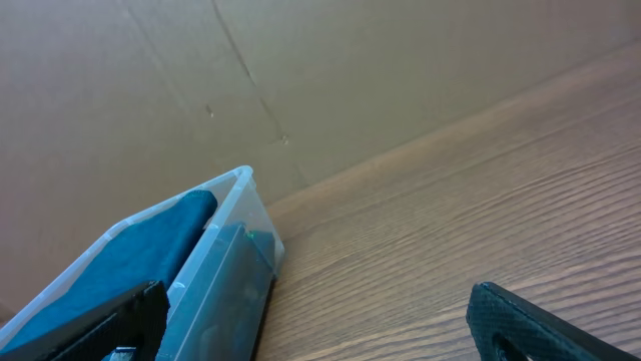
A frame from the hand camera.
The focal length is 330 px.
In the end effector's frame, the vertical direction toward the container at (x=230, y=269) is down.
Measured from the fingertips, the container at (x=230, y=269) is 27.6 centimeters away.
